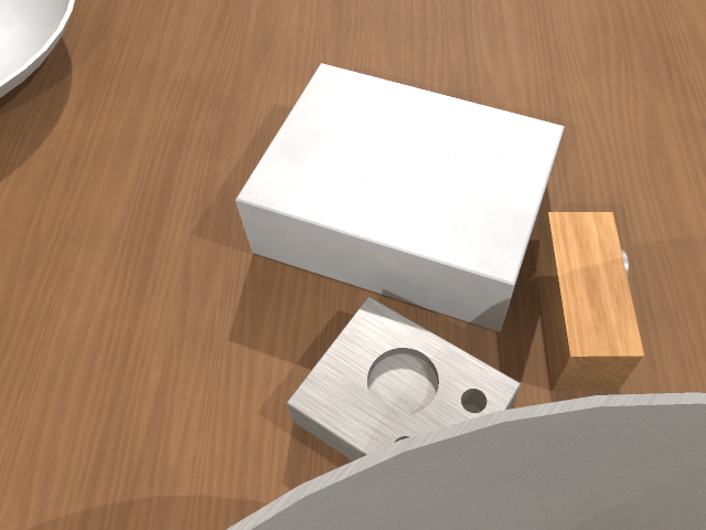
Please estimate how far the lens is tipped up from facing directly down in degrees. 33 degrees
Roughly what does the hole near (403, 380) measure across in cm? 2.9cm
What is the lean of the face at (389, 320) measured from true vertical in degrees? 90 degrees
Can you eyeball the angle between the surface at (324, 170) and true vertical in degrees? 90 degrees
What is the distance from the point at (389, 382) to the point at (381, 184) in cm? 8.6cm
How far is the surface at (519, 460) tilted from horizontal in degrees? 89 degrees
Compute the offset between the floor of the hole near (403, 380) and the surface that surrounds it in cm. 0.6cm
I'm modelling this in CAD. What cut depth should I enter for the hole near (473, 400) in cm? 1.7cm
